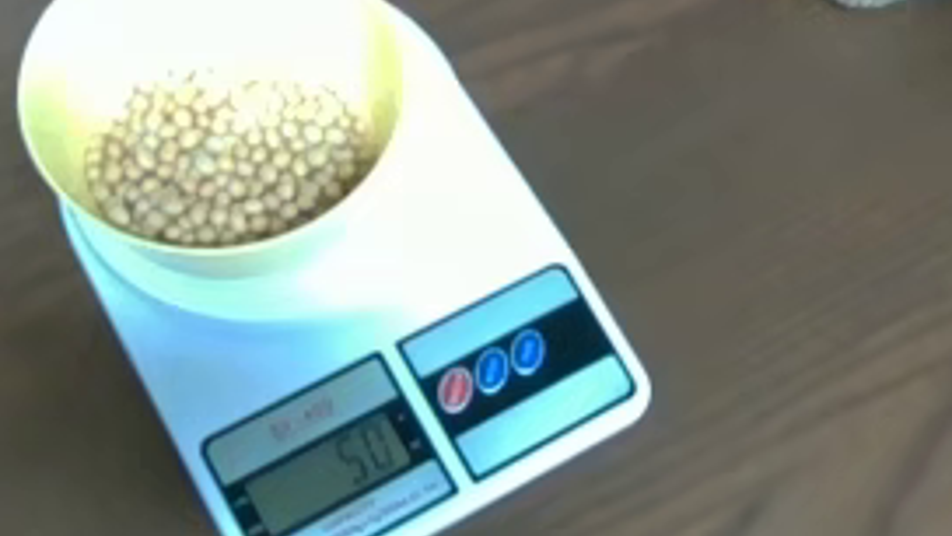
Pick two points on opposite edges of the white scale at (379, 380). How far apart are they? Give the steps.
Real size ≈ 14.9 cm
Edge pixels: (166, 419), (540, 206)
Size in pixels = √((540 - 166)² + (419 - 206)²) = 430 px
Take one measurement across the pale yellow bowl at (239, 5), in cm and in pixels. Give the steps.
Real size ≈ 11.6 cm
Edge pixels: (19, 101), (397, 101)
Size in pixels = 397 - 19 = 378 px
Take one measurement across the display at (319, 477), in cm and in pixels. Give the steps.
Real size ≈ 5.2 cm
Edge pixels: (256, 512), (398, 435)
Size in pixels = √((398 - 256)² + (512 - 435)²) = 162 px
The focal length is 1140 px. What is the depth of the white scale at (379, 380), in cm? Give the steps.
Depth = focal length × real size / size in pixels = 1140 × 14.9 / 430 = 39.5 cm
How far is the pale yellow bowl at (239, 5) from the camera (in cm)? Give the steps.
Depth = focal length × real size / size in pixels = 1140 × 11.6 / 378 = 35.0 cm
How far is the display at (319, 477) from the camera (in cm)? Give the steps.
Depth = focal length × real size / size in pixels = 1140 × 5.2 / 162 = 36.6 cm
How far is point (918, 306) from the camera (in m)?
0.44
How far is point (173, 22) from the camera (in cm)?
38.4
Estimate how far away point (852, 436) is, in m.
0.41
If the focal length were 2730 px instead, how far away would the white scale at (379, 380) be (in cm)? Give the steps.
Depth = focal length × real size / size in pixels = 2730 × 14.9 / 430 = 94.6 cm
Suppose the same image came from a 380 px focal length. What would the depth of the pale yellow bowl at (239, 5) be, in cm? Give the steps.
Depth = focal length × real size / size in pixels = 380 × 11.6 / 378 = 11.7 cm
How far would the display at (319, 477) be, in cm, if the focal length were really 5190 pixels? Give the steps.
Depth = focal length × real size / size in pixels = 5190 × 5.2 / 162 = 166.6 cm
